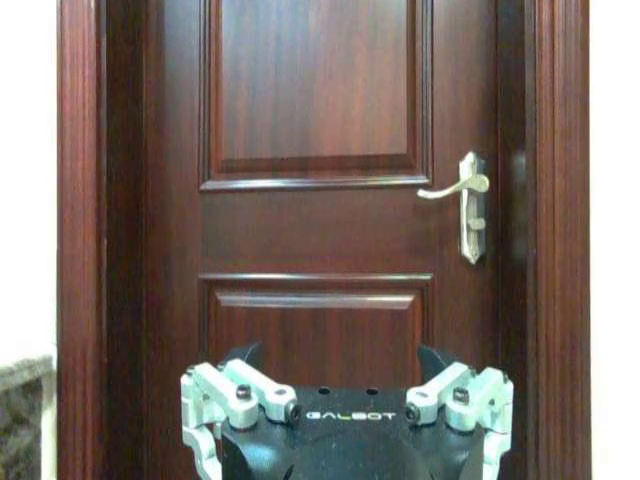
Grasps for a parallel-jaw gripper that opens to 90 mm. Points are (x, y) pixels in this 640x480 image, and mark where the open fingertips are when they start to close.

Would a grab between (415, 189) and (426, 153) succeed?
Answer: No

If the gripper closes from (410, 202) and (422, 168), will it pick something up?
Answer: No

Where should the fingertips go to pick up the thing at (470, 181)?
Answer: [[447, 179], [449, 204]]

